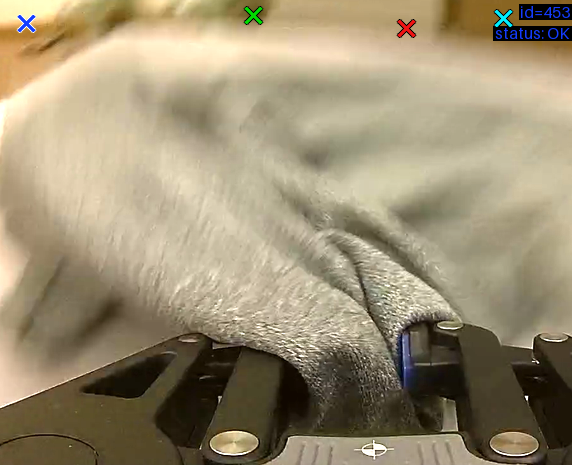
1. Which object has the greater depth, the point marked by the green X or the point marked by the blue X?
point marked by the blue X
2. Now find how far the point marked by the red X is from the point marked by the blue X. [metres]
2.4
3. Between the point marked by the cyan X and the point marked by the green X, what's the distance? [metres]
1.0
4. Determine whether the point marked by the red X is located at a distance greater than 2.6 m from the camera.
No.
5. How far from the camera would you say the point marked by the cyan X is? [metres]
1.2
